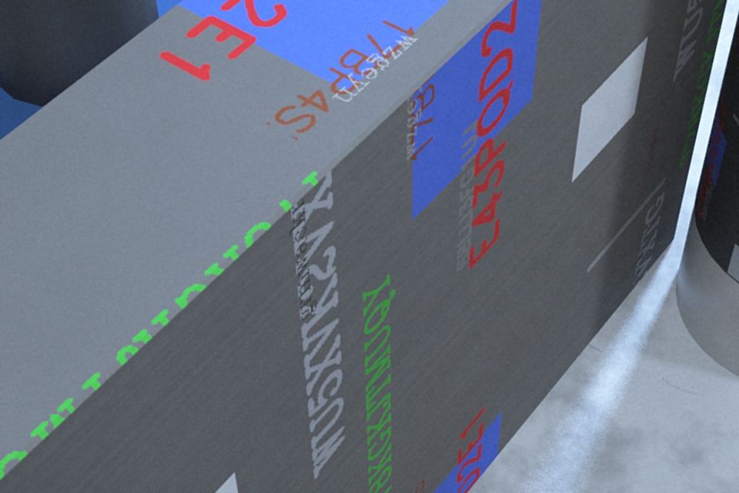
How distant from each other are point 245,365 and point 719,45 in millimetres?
349

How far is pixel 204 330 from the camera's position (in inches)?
9.56

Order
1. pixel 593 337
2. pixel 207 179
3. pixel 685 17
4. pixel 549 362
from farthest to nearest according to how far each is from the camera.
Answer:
1. pixel 593 337
2. pixel 549 362
3. pixel 685 17
4. pixel 207 179

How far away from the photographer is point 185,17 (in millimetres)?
281

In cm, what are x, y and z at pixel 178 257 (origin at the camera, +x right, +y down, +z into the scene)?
(-3.3, 0.2, 24.0)

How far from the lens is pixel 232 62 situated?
272 mm

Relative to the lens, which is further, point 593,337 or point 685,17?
point 593,337

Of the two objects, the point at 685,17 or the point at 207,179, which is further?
the point at 685,17

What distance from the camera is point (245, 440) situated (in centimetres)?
27.7

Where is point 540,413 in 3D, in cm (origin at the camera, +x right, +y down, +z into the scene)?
(5.4, 5.2, 44.1)

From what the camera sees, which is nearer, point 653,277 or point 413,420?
point 413,420

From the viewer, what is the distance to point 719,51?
55.2 cm

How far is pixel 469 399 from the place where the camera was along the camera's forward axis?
0.382m

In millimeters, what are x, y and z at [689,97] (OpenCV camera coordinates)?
(96, -45, 422)

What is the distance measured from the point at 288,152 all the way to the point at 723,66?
33.2 centimetres

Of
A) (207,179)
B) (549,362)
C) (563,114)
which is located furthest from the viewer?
(549,362)

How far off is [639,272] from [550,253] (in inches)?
3.82

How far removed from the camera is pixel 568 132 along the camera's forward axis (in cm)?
34.8

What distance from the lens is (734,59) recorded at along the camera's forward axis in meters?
0.388

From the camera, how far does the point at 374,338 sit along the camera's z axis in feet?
1.007

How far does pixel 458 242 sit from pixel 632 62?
7.9 cm

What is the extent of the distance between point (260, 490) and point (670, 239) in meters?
0.234

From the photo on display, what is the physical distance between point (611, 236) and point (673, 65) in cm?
5.7
